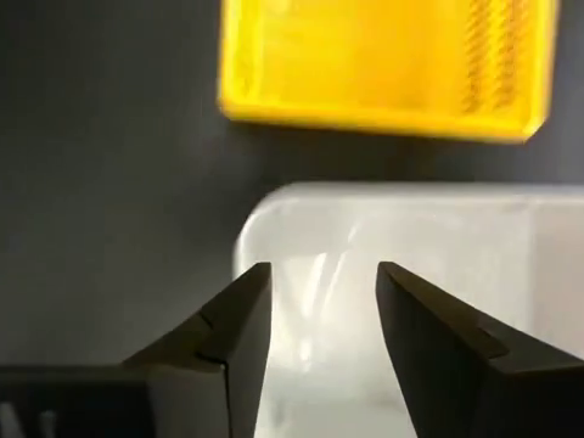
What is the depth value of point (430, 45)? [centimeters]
The camera sees point (430, 45) at a depth of 23.4 centimeters.

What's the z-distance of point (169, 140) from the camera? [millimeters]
From the lens, point (169, 140) is about 225 millimeters away.

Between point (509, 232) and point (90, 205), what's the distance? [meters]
The estimated distance from point (90, 205) to point (509, 232) is 0.253 meters.

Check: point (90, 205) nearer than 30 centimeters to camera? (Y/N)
Y.

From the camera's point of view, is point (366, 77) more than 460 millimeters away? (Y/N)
N.

